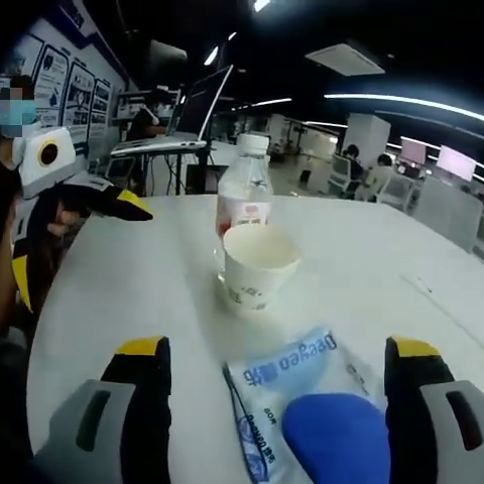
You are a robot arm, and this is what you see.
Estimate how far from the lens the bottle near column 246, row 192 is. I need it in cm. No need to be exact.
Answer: 21 cm
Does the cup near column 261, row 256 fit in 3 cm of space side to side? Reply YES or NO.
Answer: NO
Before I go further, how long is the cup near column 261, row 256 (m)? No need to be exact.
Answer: 0.09 m
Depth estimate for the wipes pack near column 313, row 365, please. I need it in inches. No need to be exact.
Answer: 7 in
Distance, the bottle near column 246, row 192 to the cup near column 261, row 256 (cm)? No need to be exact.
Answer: 7 cm
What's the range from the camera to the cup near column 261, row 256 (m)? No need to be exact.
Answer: 0.19 m
